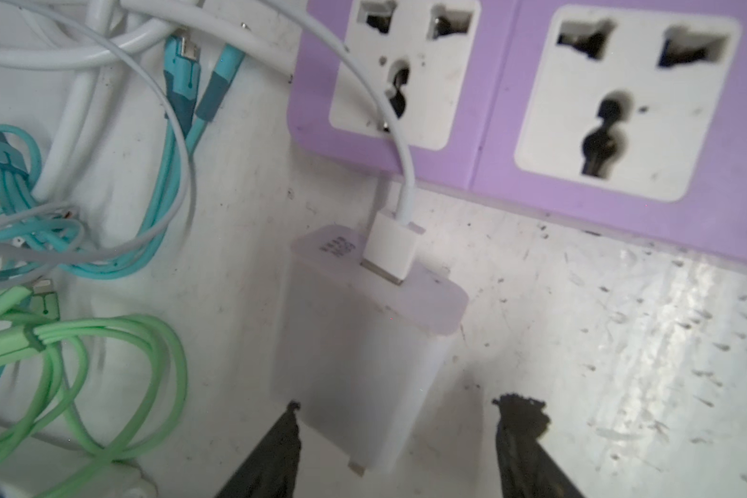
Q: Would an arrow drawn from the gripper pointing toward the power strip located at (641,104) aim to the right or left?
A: Right.
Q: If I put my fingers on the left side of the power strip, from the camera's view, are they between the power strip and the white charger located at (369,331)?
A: Yes.
